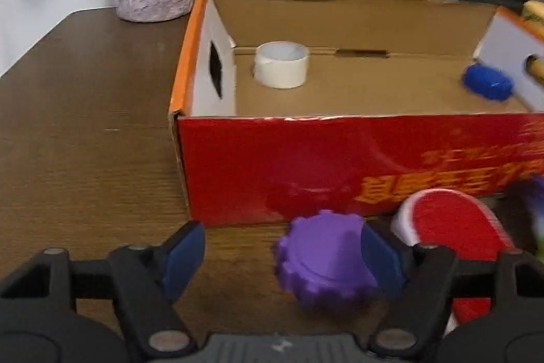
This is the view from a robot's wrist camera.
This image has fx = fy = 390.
Would the part of the red cardboard box at [382, 122] survive a crop that discards the left half of the image? Return JSON. -> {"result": "yes"}
Which side edge of the image is the red cardboard box at [382, 122] not close to, right or left? Return JSON. -> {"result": "left"}
Switching this landscape shot to portrait by rotating it 90 degrees to the right, is the tape roll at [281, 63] below or above the blue cap at [483, 80]? Return JSON. -> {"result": "above"}
Which border of the frame, right or left, lies furthest from the blue cap at [483, 80]? Return JSON. -> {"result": "left"}
